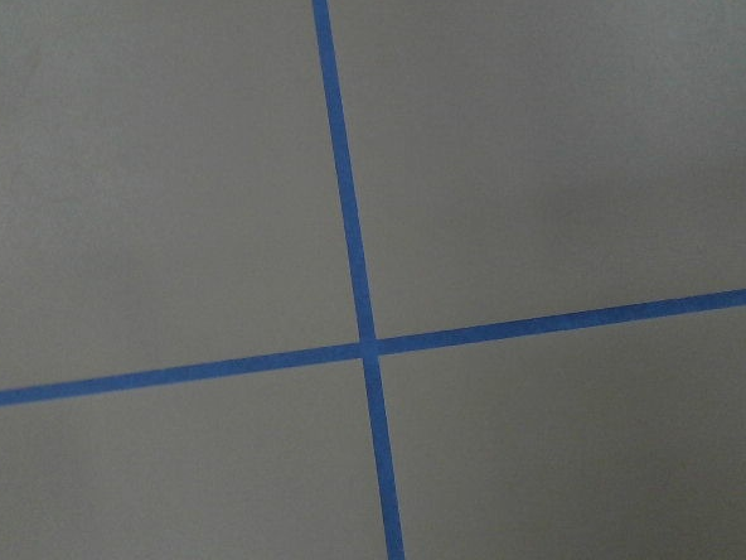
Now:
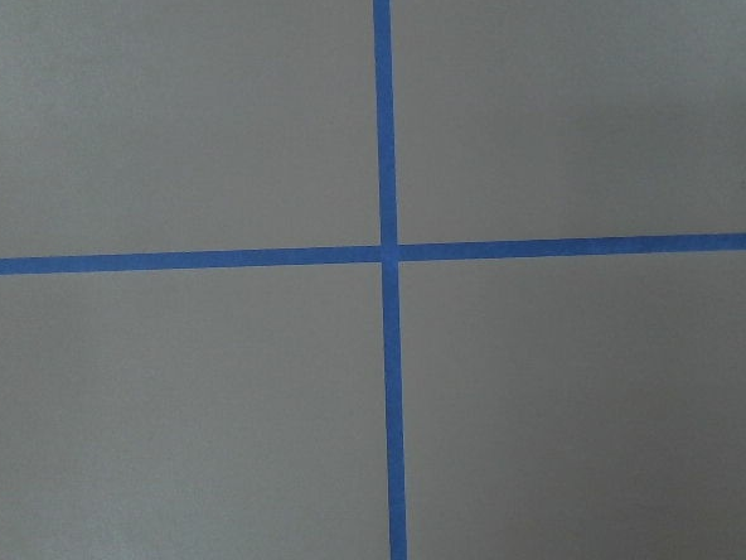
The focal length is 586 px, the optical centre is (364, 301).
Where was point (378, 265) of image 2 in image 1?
[359, 361]
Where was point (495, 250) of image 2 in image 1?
[470, 335]
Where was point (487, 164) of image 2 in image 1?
[451, 255]
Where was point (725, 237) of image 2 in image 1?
[687, 300]
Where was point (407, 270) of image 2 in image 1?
[387, 363]
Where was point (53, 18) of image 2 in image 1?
[33, 162]
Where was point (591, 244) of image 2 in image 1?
[561, 319]
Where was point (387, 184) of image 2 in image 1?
[359, 283]
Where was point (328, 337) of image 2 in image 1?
[317, 437]
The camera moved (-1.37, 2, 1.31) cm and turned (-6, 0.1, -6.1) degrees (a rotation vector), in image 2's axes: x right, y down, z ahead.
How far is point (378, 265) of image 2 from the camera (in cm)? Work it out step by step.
Match in image 1: (359, 361)
Lens distortion: small
Without the rotation = (359, 361) rotated by (6, -0.1, 6.1) degrees = (355, 299)
Parallax in y = 299 - 265 = 34 px
Pixels from centre = 299 - 301 = -2 px
Depth = (focal length * move down - pixels from centre * move ahead) / parallax = (586 * 2 - (-2) * 1.31) / 34 = (1172 - (-2.62)) / 34 = 1174.62 / 34 = 34.5 cm
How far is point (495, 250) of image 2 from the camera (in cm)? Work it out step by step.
Match in image 1: (470, 335)
Lens distortion: small
Without the rotation = (470, 335) rotated by (6, -0.1, 6.1) degrees = (468, 285)
Parallax in y = 285 - 250 = 35 px
Pixels from centre = 285 - 301 = -16 px
Depth = (focal length * move down - pixels from centre * move ahead) / parallax = (586 * 2 - (-16) * 1.31) / 35 = (1172 - (-20.96)) / 35 = 1192.96 / 35 = 34.1 cm
